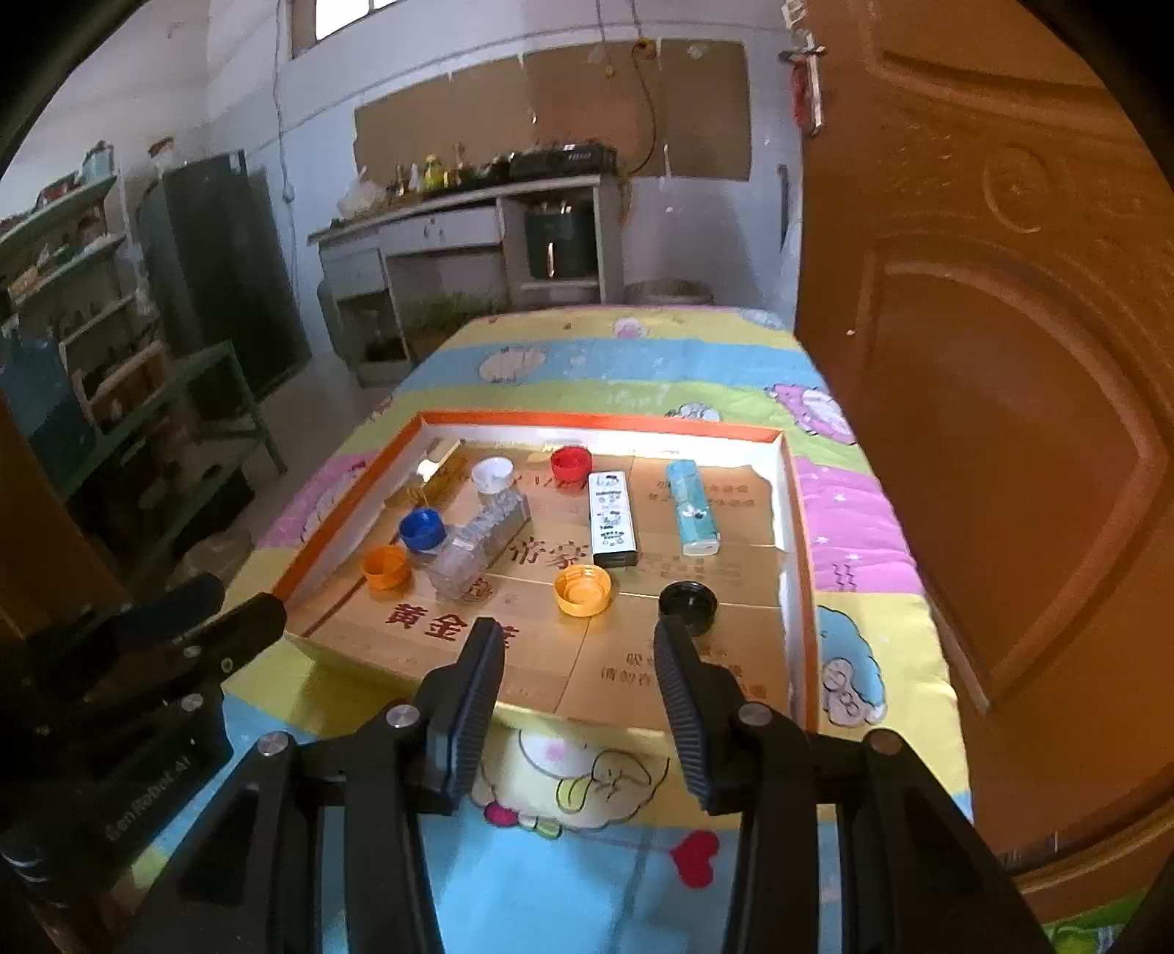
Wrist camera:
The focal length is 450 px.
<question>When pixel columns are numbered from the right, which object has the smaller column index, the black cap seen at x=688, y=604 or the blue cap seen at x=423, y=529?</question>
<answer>the black cap</answer>
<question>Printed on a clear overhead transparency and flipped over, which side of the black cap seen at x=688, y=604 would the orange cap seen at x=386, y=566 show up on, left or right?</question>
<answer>right</answer>
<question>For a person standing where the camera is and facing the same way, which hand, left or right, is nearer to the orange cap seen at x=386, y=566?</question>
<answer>left</answer>
